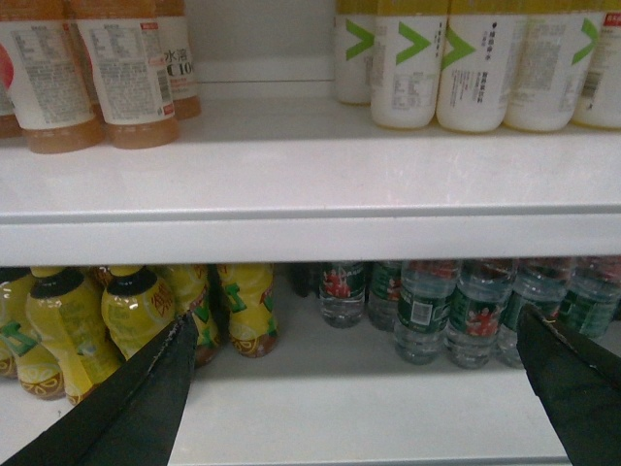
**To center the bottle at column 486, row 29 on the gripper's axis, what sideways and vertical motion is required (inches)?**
right by 5.2in / up by 2.4in

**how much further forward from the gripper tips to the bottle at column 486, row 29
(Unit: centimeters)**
29.5cm

